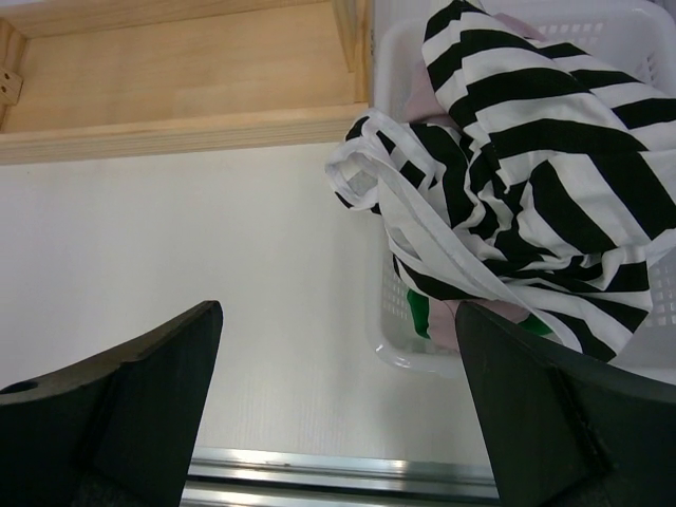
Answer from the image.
Prompt: What is the depth value of the white basket at pixel (393, 63)?
Response: 0.408 metres

Prompt: Order the spot at pixel (21, 368) and the spot at pixel (487, 119) by distance to the camera: which is closest?
Response: the spot at pixel (487, 119)

Prompt: Estimate the true distance between the spot at pixel (487, 119) and the white basket at pixel (393, 63).
Response: 0.169 metres

Prompt: How far into the scene is the spot at pixel (141, 38), counting from the camera?
Response: 0.610 metres

Prompt: Would the spot at pixel (412, 250) be more than 0.7 metres from the camera in this shot? Return a boolean.
Response: false

